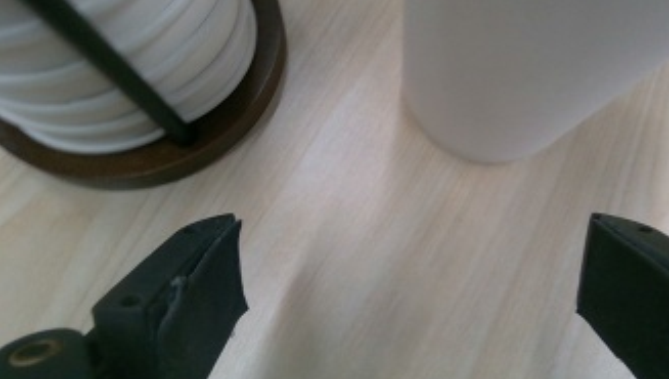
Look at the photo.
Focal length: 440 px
From the lens, the spot at x=193, y=238 is about 85 millimetres away.
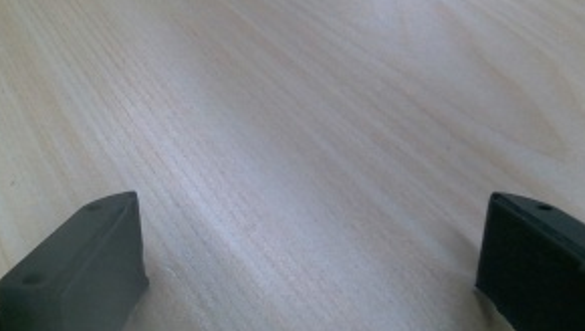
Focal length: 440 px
From the lens, the spot at x=158, y=176 is about 118 millimetres away.
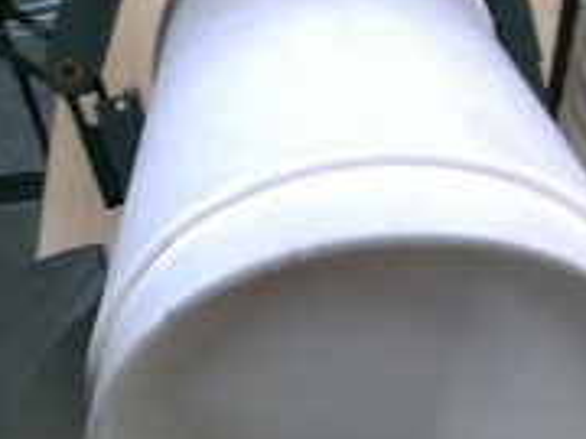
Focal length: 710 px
From the lens, the spot at x=581, y=365 is about 73 millimetres away.
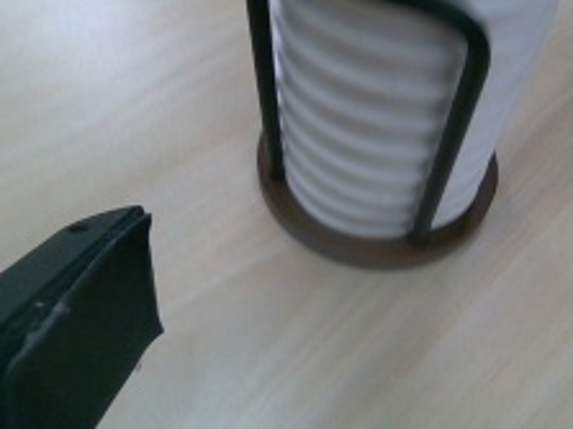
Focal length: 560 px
From the lens, the spot at x=209, y=309 is about 218 millimetres away.
